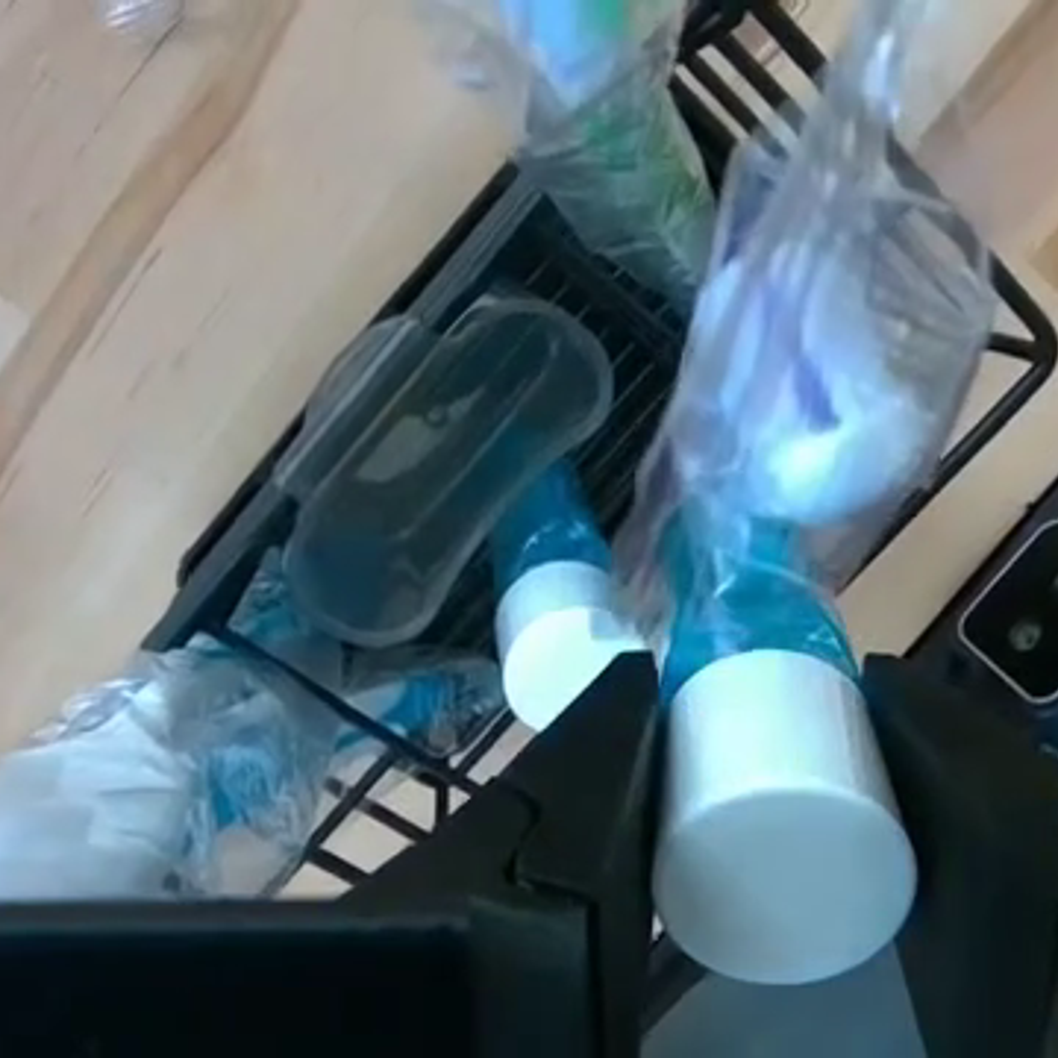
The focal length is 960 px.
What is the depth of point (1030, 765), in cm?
7.5
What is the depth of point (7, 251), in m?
0.199
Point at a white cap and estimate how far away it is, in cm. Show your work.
Position in the image: (786, 877)
Edge pixels: (784, 653), (784, 983)
Size in the image = 983 - 653 = 330 px
True size ≈ 2.9 cm
Distance from the camera = focal length · true size / size in the image = 960 · 2.9 / 330 = 8.4 cm
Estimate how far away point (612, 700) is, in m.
0.089
